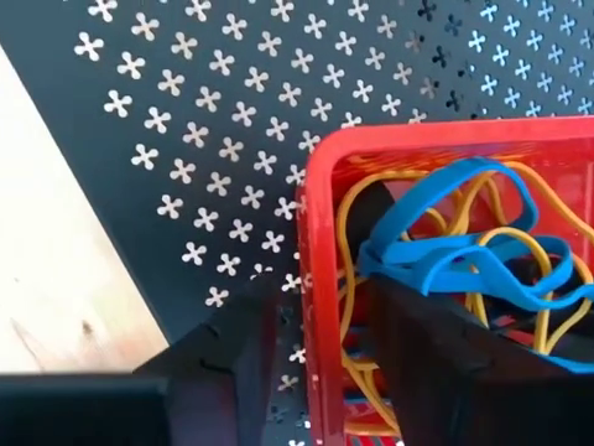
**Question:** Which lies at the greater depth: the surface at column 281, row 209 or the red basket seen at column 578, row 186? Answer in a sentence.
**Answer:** Between the red basket seen at column 578, row 186 and the surface at column 281, row 209, the one that lies farther from the camera is the red basket seen at column 578, row 186.

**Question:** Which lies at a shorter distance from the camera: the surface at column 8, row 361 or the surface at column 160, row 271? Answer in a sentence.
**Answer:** Checking the surface at column 8, row 361 against the surface at column 160, row 271, the one with less depth is the surface at column 160, row 271.

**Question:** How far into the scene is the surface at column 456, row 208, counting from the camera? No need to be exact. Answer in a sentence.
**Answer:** Measured from the camera, the surface at column 456, row 208 is 13 centimeters away.

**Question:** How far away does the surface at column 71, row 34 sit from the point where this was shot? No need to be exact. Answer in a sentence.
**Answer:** Looking through the camera, the surface at column 71, row 34 is about 10 centimeters away.

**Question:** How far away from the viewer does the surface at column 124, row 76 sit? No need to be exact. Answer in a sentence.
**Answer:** The camera is separated from the surface at column 124, row 76 by 11 centimeters.

